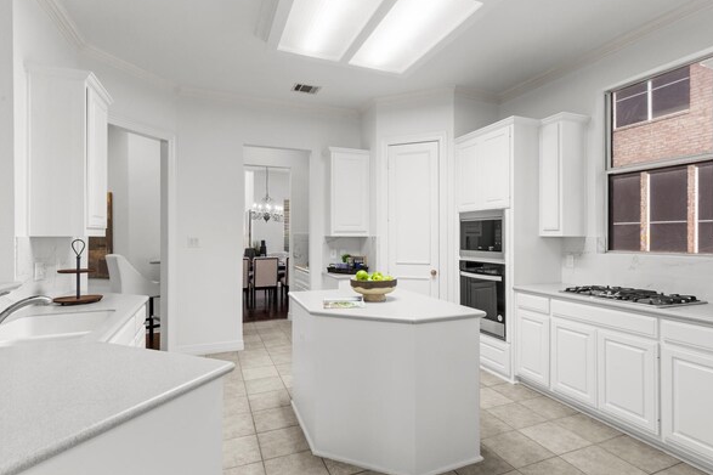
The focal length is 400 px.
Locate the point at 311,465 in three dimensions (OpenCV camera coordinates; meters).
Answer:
(-0.25, 1.28, 2.26)

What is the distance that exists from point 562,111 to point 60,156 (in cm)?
398

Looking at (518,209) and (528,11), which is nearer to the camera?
(528,11)

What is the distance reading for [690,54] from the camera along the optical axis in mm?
2692

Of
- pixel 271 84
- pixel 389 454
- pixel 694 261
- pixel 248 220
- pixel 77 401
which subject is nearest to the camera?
pixel 77 401

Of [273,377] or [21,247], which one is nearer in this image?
[21,247]

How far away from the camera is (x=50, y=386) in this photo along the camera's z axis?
993 mm

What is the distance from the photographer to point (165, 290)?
13.8 ft

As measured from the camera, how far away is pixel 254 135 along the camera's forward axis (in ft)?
15.1

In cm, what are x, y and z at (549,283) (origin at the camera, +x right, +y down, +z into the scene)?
(178, 42, 362)

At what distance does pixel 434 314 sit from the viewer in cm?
219

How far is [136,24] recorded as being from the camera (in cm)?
301

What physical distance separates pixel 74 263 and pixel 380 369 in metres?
2.54

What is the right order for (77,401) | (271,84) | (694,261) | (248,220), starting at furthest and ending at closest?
1. (248,220)
2. (271,84)
3. (694,261)
4. (77,401)

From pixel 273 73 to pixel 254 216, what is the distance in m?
5.98

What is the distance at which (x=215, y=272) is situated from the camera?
4.47 metres

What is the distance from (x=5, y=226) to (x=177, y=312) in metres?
2.34

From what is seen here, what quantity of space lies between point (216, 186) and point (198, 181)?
19cm

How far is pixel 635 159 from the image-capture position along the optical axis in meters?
3.13

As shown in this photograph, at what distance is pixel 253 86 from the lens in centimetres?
424

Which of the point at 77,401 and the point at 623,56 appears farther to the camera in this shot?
the point at 623,56

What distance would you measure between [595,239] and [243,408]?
10.4 feet

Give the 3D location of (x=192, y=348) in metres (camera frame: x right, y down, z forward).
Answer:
(-1.76, 1.18, 4.35)
